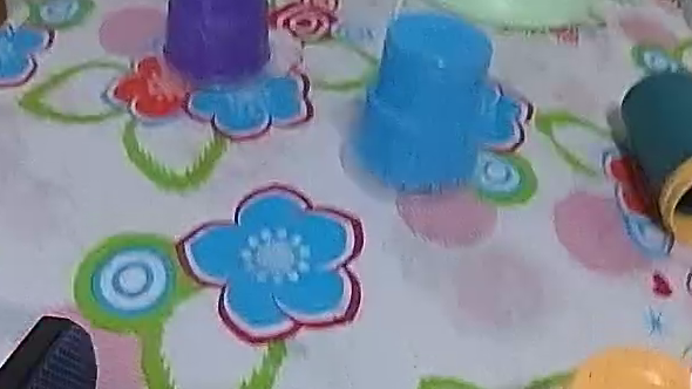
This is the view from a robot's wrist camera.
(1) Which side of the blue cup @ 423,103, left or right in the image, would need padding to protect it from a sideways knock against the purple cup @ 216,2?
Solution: left
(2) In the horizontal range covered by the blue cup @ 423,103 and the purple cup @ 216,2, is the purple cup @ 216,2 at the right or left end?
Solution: left
